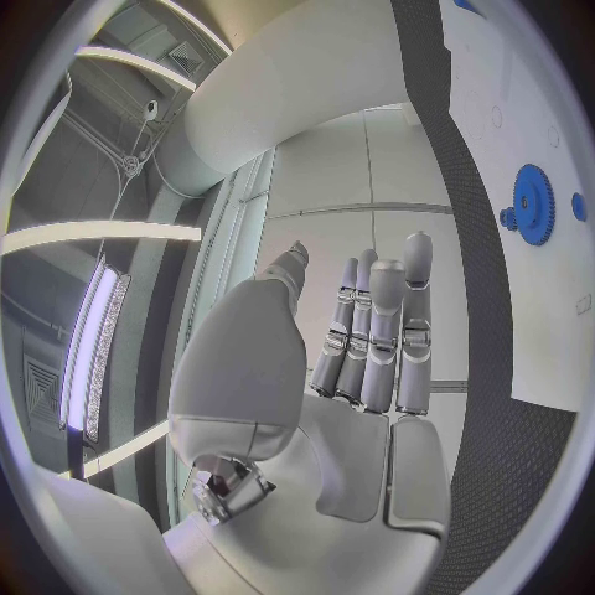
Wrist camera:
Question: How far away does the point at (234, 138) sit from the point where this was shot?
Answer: 42.3 inches

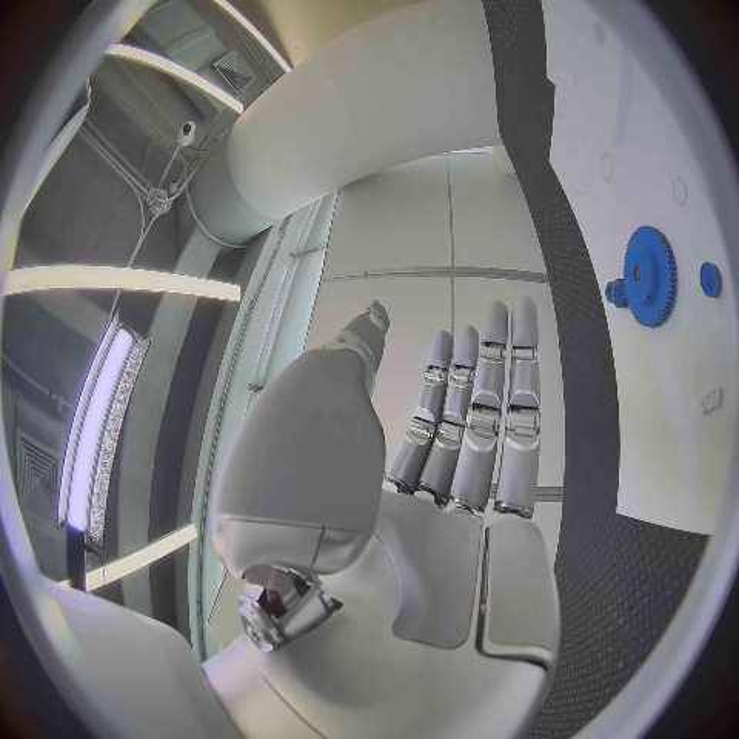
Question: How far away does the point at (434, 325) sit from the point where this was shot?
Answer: 40.8 inches

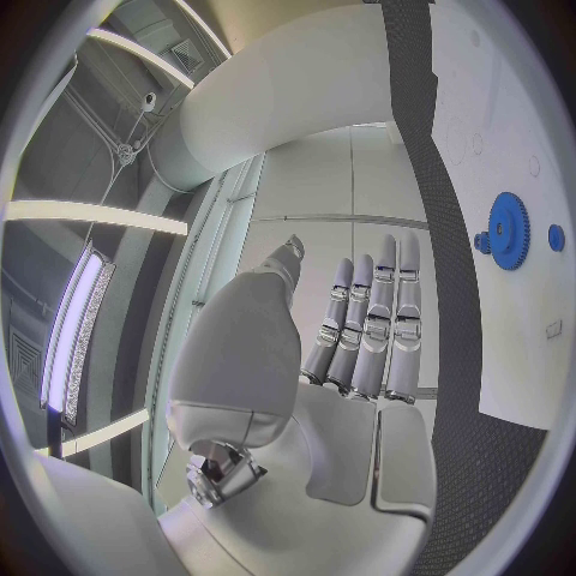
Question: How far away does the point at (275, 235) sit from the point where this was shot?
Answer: 51.7 inches

